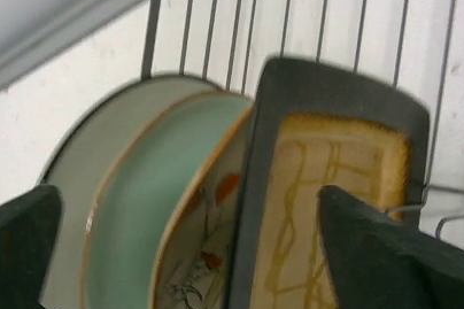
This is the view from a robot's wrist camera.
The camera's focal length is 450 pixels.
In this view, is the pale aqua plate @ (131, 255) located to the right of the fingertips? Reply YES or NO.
NO
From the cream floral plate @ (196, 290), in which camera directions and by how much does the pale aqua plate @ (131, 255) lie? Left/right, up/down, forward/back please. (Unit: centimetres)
3.4 centimetres to the left, 2.2 centimetres up, 1.2 centimetres back
